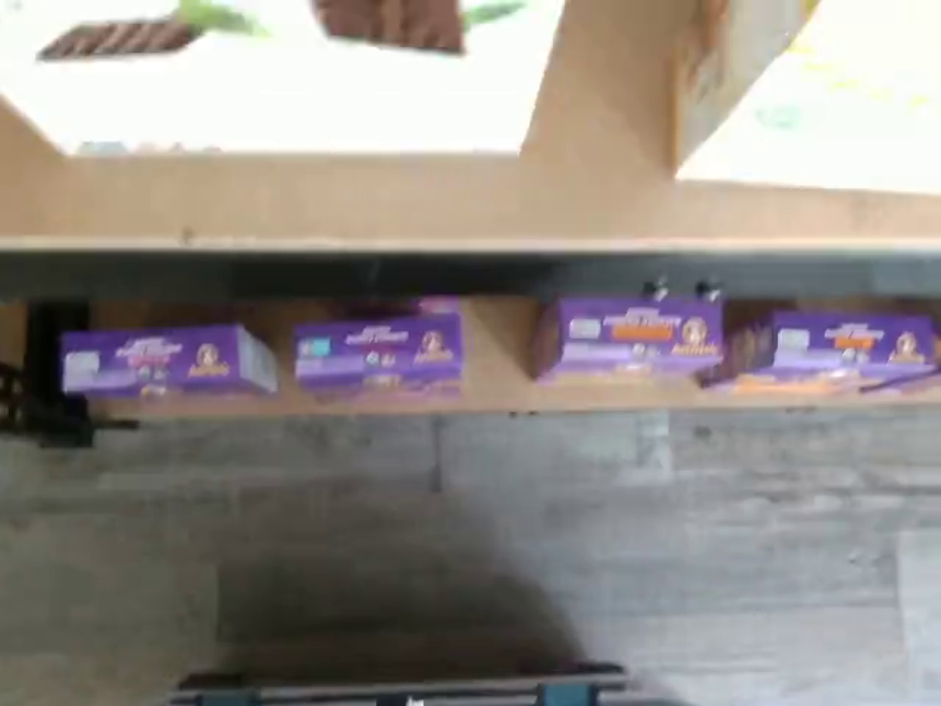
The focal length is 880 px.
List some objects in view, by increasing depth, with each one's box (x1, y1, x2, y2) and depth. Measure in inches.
white food box: [675, 0, 941, 194], 8.7 in
white food box: [0, 0, 565, 156], 8.8 in
purple snack box: [62, 325, 278, 397], 28.5 in
purple snack box: [296, 312, 465, 399], 28.9 in
purple snack box: [535, 297, 722, 381], 29.3 in
purple snack box: [700, 312, 934, 394], 29.9 in

